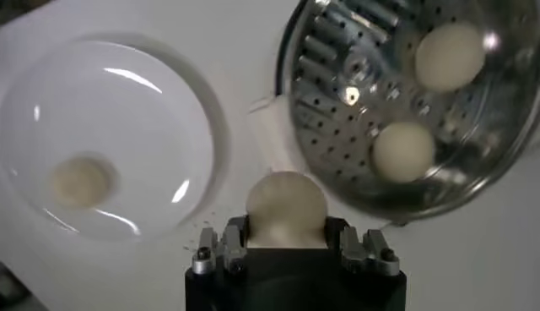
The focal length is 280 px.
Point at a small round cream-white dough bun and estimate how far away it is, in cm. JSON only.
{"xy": [450, 53], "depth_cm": 30.3}
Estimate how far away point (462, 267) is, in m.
0.580
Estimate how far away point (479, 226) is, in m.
0.566
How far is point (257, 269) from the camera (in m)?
0.149
